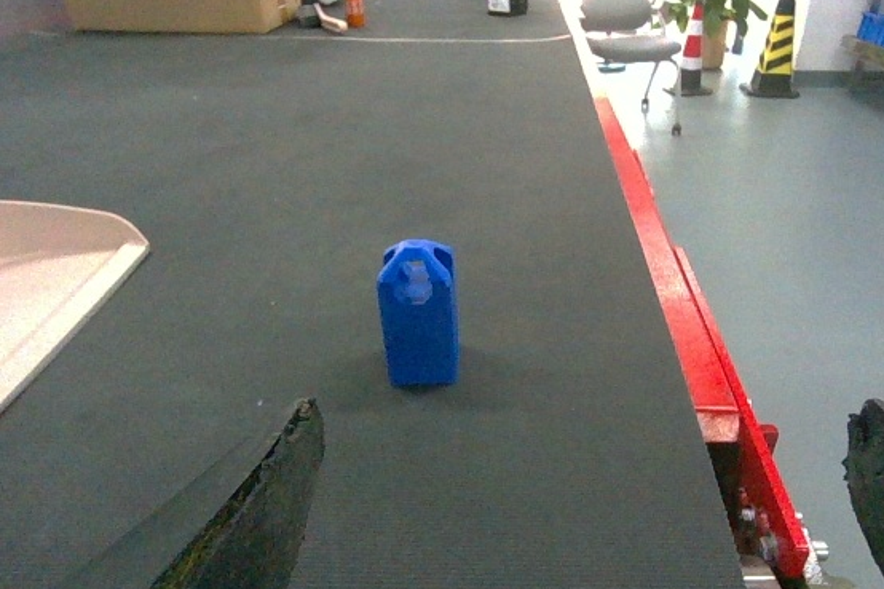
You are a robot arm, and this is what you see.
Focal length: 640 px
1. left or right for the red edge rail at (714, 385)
Easy: right.
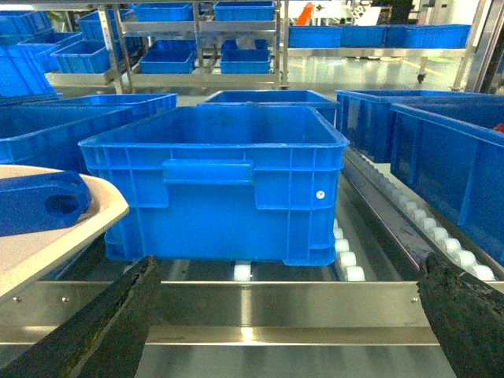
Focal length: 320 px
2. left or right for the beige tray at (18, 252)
Easy: left.
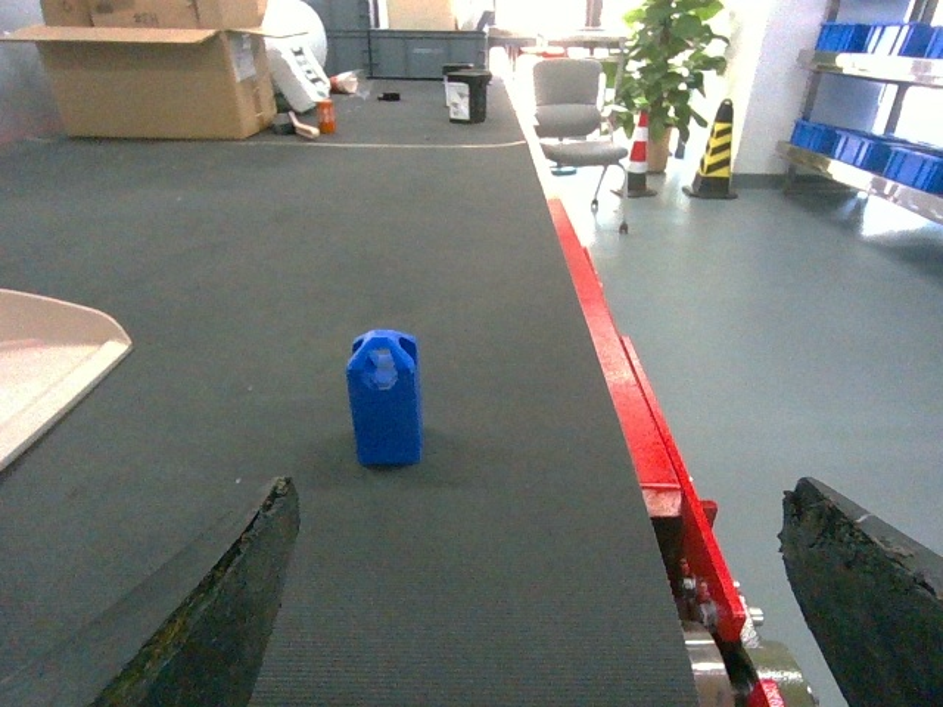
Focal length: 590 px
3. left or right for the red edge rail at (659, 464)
Easy: right.
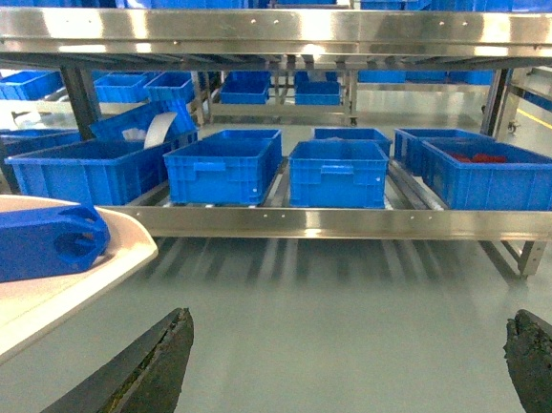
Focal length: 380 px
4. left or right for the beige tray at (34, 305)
Easy: left.
